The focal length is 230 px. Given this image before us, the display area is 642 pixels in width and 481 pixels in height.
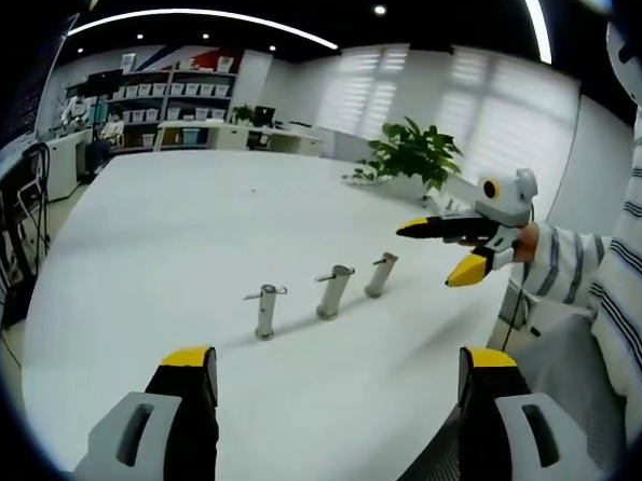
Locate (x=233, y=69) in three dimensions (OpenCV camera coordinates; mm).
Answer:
(-1912, -3658, 3600)

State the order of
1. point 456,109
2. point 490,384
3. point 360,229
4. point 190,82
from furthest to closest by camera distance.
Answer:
point 190,82, point 456,109, point 360,229, point 490,384

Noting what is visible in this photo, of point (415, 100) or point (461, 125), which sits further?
point (415, 100)

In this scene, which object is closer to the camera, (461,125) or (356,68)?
(461,125)

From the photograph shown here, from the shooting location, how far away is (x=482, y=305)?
0.350 metres

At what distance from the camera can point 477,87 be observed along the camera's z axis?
5.623 feet

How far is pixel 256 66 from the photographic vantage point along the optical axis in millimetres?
3799

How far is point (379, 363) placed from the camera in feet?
0.691

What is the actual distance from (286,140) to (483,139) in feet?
9.002

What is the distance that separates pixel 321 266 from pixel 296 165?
731mm

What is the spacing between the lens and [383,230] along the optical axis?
0.541 m

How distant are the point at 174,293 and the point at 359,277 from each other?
26.1 cm

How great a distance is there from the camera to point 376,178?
90.6cm

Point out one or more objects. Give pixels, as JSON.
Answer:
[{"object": "striped sleeve", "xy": [577, 282]}]

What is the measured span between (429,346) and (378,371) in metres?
0.090

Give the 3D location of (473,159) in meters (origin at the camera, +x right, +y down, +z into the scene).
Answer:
(1.633, -0.913, 1.971)

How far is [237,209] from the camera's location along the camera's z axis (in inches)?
17.43

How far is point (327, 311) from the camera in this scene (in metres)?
0.248
